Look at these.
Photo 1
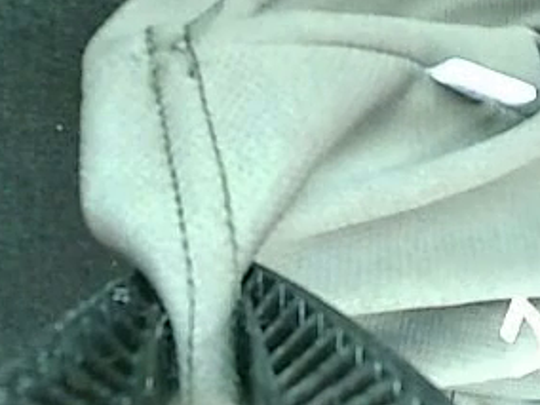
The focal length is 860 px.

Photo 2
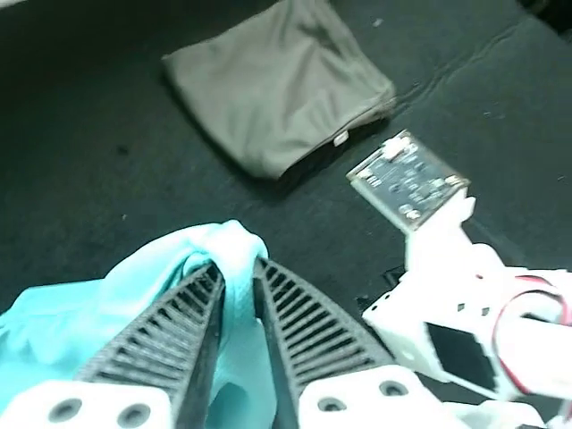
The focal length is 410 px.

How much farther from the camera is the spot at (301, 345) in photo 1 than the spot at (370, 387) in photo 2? 32 mm
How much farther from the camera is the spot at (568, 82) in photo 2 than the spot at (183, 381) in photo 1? 384 mm
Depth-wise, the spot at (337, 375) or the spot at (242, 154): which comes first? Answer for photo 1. The spot at (337, 375)
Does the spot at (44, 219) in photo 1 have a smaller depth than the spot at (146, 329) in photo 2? No
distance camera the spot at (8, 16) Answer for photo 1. 186 mm
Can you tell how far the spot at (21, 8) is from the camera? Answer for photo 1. 185 mm
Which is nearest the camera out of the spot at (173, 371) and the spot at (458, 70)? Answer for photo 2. The spot at (173, 371)
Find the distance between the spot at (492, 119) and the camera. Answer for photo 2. 461 mm
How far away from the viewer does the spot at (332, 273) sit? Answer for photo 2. 347 mm
